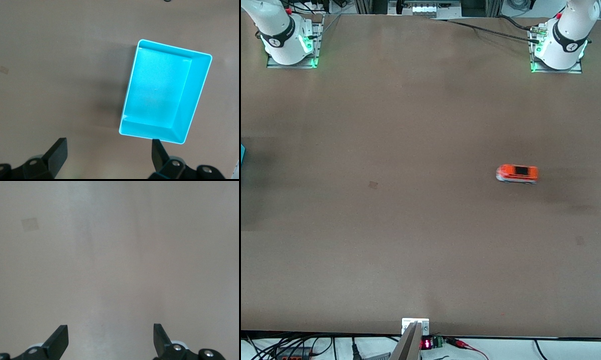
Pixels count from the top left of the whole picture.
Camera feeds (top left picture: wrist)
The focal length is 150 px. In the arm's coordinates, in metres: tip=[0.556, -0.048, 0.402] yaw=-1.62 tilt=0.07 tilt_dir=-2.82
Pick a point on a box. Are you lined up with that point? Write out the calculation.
Box: pixel (161, 93)
Going straight down, the gripper lands at: (113, 86)
Offset right in the picture ≈ 0.186 m
Offset up in the picture ≈ -0.031 m
Picture right, in the arm's axes = (cos(yaw), sin(yaw)) = (cos(-1.62), sin(-1.62)) = (-0.049, -0.999)
Picture up, in the arm's axes = (-sin(yaw), cos(yaw)) = (0.999, -0.049)
Move = offset right × picture right + offset up × picture up = 0.186 × (-0.049, -0.999) + (-0.031) × (0.999, -0.049) = (-0.040, -0.184) m
Goal = tip + move = (0.556, -0.048) + (-0.040, -0.184) = (0.516, -0.232) m
Length of the move = √((-0.040)² + (-0.184)²) = 0.188 m
Lined up (within 0.02 m)? 0.188 ≥ 0.02, so no
